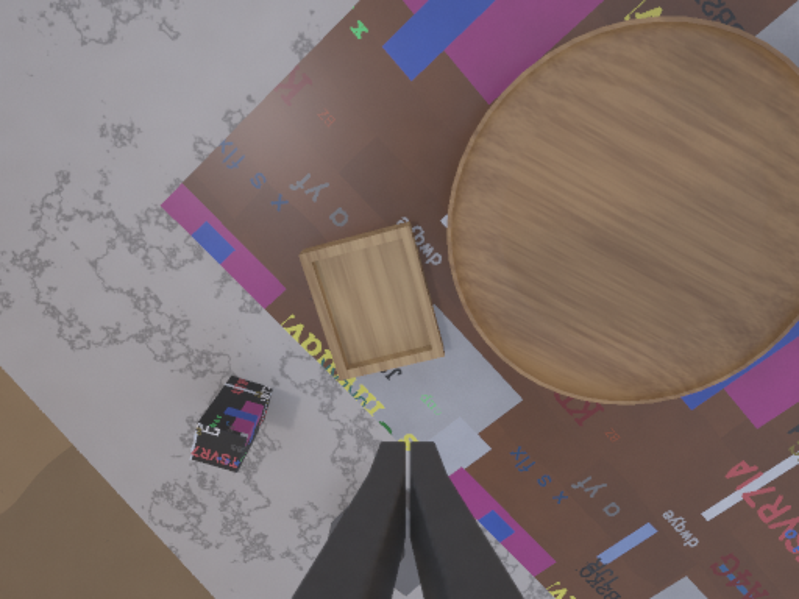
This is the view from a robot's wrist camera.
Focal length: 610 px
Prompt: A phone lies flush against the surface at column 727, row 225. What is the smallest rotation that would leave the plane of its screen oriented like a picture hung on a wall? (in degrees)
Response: approx. 90 deg

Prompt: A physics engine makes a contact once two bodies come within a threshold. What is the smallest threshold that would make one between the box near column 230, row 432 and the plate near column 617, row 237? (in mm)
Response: approx. 121 mm

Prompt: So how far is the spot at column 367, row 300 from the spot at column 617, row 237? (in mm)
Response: approx. 134 mm

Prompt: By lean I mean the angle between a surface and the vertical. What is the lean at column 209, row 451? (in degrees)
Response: approx. 90 deg

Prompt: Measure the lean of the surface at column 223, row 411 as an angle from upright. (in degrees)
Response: approx. 0 deg

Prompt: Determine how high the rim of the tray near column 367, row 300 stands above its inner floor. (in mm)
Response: approx. 8 mm

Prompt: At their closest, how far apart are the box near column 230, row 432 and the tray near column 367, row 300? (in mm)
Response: approx. 42 mm

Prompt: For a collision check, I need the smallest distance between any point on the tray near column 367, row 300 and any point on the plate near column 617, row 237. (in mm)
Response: approx. 15 mm

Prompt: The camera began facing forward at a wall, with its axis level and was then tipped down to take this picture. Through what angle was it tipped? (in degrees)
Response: approx. 72 deg

